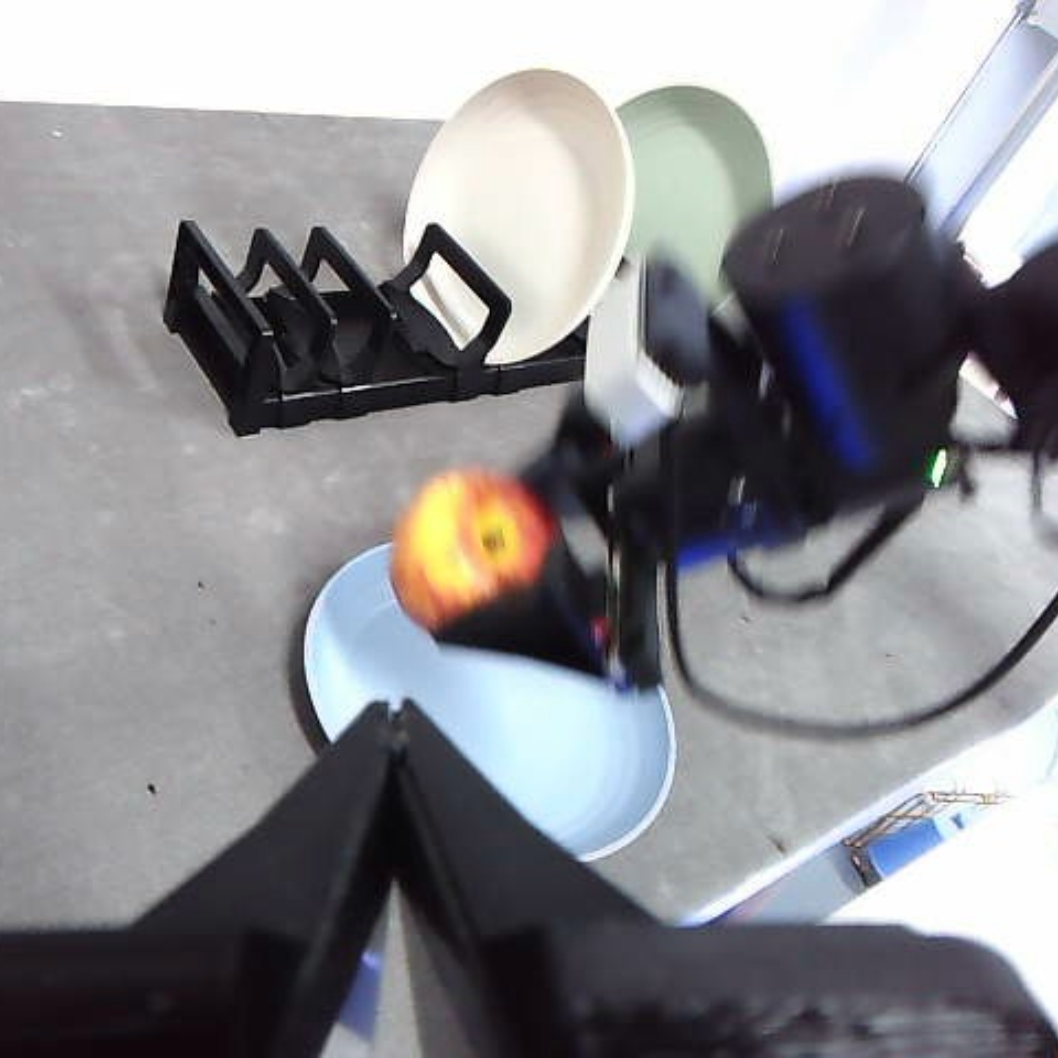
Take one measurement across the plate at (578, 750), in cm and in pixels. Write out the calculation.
Physical span ≈ 19.5 cm
Edge pixels: (310, 615), (662, 803)
Span in the image = √((662 - 310)² + (803 - 615)²) = 399 px
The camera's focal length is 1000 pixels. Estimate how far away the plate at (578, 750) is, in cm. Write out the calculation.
Depth = focal length · physical span / span in the image = 1000 · 19.5 / 399 = 48.9 cm
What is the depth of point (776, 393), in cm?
33.1
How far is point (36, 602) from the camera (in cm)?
48.4
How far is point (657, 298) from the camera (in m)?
0.338
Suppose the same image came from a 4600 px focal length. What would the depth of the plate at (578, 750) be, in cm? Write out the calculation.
Depth = focal length · physical span / span in the image = 4600 · 19.5 / 399 = 224.8 cm
